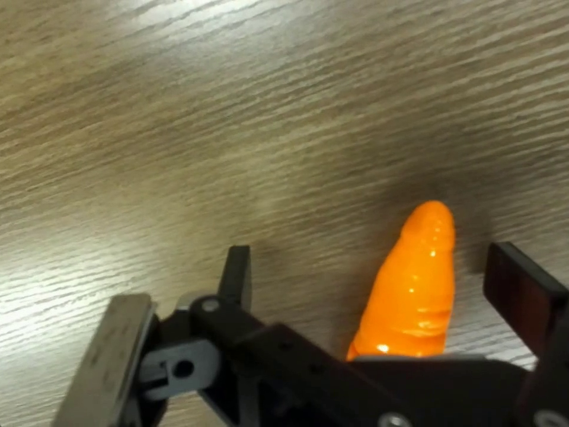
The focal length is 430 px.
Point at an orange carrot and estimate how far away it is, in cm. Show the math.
Position in the image: (414, 290)
Opposite edges: (377, 274), (453, 303)
Apparent size = √((453 − 377)² + (303 − 274)²) = 81 px
Physical size ≈ 2.8 cm
Distance from the camera = focal length × physical size / apparent size = 430 × 2.8 / 81 = 14.9 cm
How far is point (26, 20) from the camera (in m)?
0.16
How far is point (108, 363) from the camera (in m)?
0.09
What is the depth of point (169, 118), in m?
0.17
